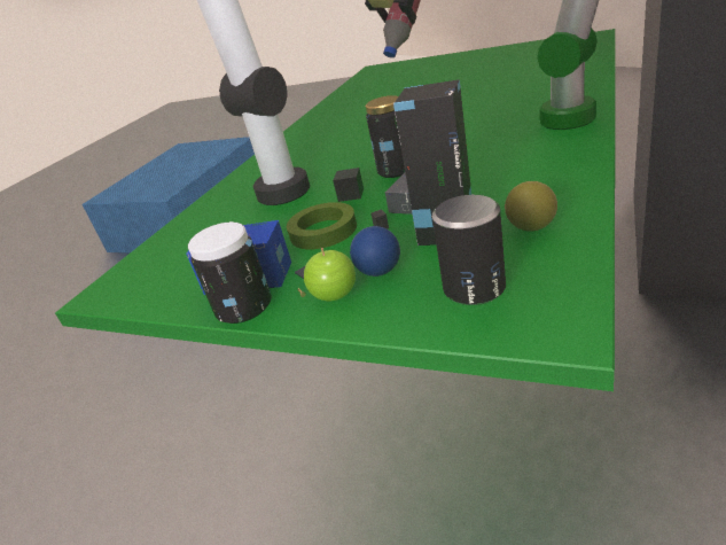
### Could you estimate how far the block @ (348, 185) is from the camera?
approximately 36.7 inches

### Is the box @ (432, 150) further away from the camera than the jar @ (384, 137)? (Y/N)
N

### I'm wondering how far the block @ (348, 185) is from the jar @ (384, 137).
approximately 4.3 inches

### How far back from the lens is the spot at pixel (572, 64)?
approximately 37.4 inches

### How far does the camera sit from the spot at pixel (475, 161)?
approximately 38.5 inches

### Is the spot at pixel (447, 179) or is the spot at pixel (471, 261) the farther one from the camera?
the spot at pixel (447, 179)

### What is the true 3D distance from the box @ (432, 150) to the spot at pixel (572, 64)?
approximately 17.3 inches

